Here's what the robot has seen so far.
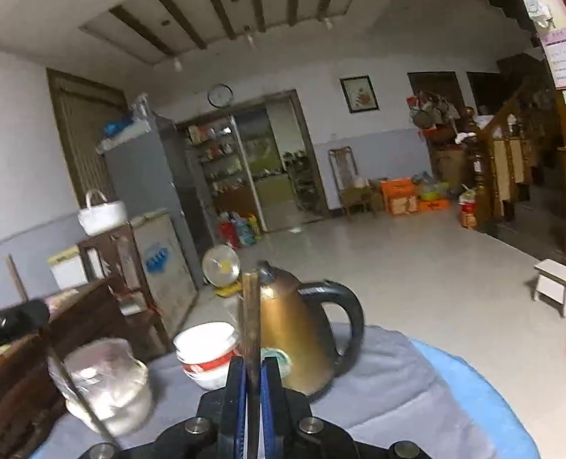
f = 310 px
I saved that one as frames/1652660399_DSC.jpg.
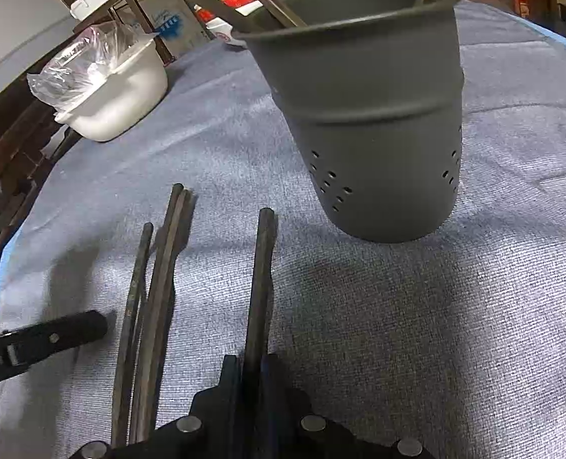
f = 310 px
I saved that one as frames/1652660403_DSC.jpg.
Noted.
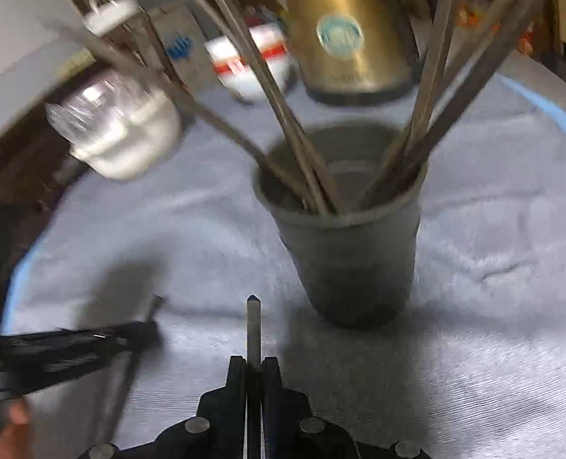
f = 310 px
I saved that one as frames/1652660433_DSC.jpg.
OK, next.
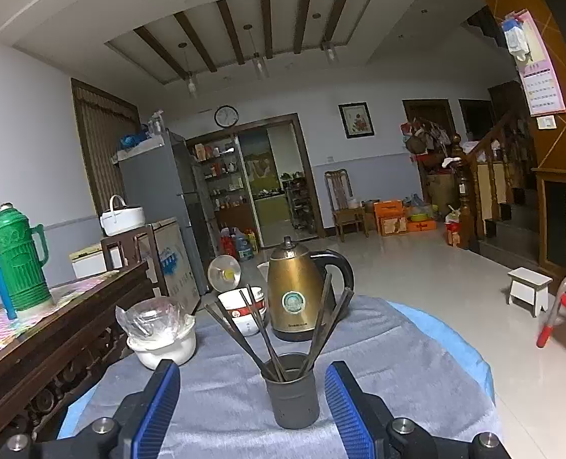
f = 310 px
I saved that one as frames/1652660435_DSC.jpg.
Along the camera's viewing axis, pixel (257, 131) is 5.0 metres out.
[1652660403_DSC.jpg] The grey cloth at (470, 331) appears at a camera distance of 0.1 metres.
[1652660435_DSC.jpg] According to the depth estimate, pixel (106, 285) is 0.8 metres from the camera.
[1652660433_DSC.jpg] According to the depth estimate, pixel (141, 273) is 0.3 metres from the camera.
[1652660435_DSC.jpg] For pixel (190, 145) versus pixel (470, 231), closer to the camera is pixel (470, 231).
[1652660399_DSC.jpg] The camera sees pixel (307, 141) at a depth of 4.5 metres.
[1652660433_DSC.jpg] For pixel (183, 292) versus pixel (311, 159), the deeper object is pixel (183, 292).
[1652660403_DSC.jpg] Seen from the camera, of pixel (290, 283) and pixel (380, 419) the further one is pixel (290, 283).
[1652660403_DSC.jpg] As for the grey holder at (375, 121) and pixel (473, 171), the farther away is pixel (473, 171).
